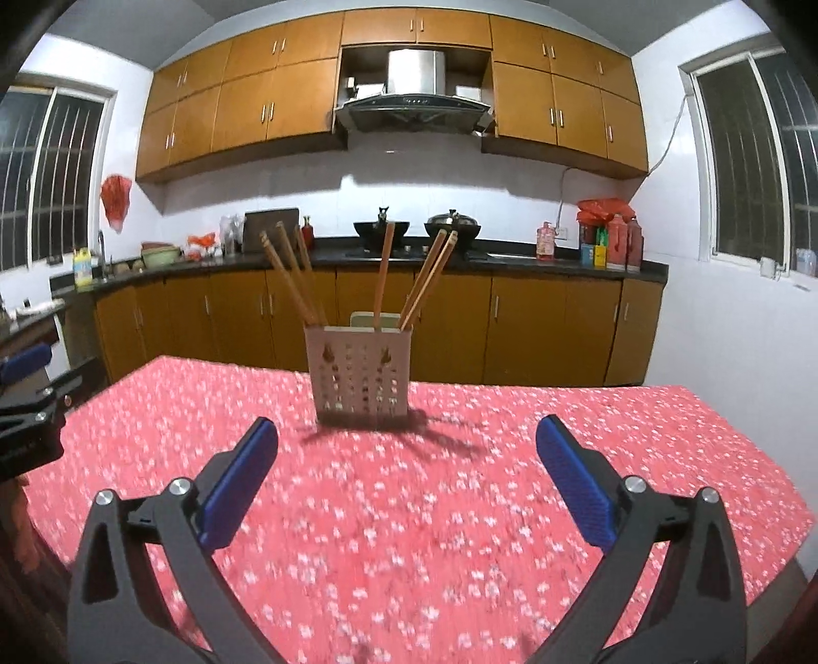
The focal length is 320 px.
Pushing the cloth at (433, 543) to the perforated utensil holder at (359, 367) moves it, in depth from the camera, farther
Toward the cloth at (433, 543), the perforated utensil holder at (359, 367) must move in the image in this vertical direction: down.
